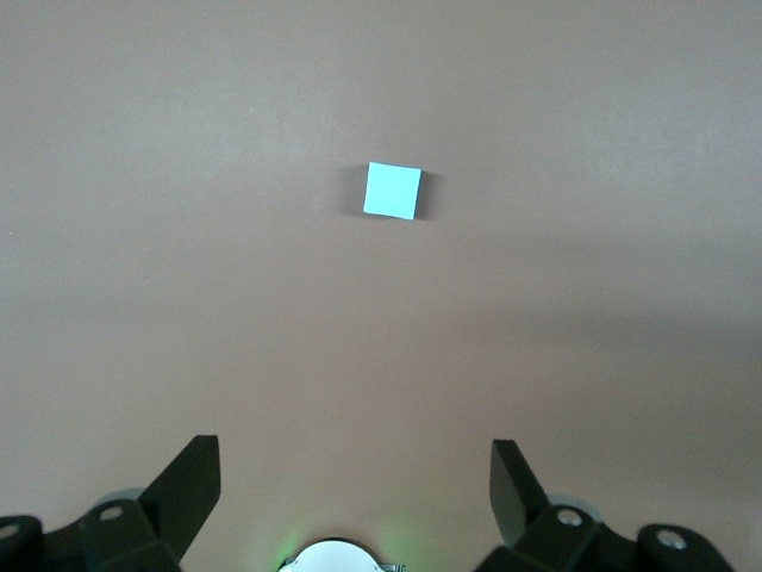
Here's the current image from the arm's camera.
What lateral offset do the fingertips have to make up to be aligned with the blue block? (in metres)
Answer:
right by 0.020 meters
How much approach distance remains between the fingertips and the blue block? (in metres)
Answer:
0.388 meters
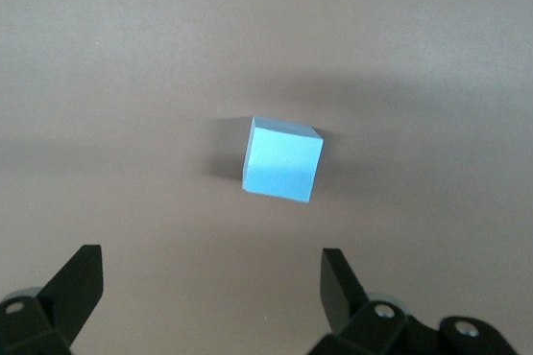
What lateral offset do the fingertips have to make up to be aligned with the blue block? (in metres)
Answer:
right by 0.051 meters
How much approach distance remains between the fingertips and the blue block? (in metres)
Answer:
0.163 meters
